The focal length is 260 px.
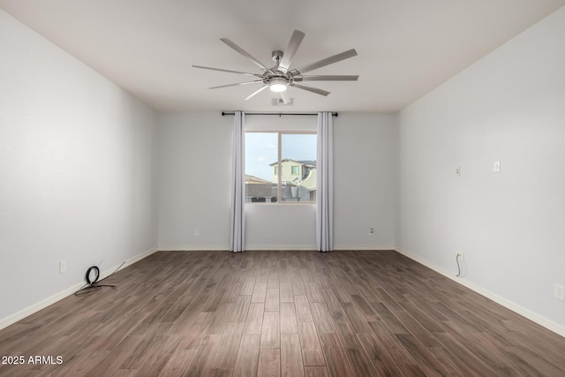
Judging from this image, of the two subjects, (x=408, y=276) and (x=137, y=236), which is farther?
(x=137, y=236)

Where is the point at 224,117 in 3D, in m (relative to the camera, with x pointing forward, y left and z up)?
(5.02, 1.10, 1.34)

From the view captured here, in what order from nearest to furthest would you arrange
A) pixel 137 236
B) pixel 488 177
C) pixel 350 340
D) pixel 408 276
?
pixel 350 340 → pixel 488 177 → pixel 408 276 → pixel 137 236

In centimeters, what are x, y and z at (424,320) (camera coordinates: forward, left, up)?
(230, -123, -114)

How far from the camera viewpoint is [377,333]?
208cm

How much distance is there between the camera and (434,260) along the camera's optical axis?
3773mm

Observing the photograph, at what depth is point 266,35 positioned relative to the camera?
2490mm

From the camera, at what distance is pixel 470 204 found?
10.2 feet

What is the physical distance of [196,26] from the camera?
235cm

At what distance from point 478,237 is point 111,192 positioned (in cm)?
462

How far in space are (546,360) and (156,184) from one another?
5357 mm

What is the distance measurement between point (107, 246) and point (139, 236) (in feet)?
2.86

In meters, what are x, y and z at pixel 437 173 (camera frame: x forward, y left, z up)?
(3.76, -2.20, 0.21)

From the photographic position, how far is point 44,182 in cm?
254

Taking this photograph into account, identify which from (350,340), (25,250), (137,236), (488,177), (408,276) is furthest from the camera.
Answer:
(137,236)

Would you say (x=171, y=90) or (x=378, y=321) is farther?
(x=171, y=90)

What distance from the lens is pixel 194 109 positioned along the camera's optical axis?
15.7ft

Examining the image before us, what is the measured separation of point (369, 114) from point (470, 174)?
2413 mm

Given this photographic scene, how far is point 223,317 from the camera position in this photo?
236 centimetres

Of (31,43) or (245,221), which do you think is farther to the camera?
(245,221)

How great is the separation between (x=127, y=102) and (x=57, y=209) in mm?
1992

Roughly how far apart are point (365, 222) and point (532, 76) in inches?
127

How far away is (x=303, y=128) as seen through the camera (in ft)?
16.7
